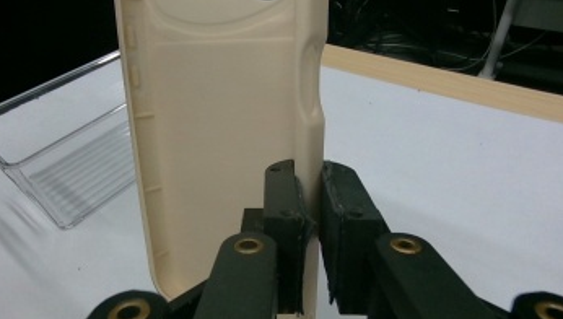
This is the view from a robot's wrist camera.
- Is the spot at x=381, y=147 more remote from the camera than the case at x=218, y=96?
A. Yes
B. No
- A
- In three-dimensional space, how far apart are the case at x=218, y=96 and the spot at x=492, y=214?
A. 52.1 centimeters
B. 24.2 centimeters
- B
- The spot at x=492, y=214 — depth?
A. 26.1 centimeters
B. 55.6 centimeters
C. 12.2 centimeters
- A
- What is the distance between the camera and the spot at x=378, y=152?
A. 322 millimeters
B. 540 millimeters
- A
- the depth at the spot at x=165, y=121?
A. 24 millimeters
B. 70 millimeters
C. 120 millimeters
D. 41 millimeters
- C
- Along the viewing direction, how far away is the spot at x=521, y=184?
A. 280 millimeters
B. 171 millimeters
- A
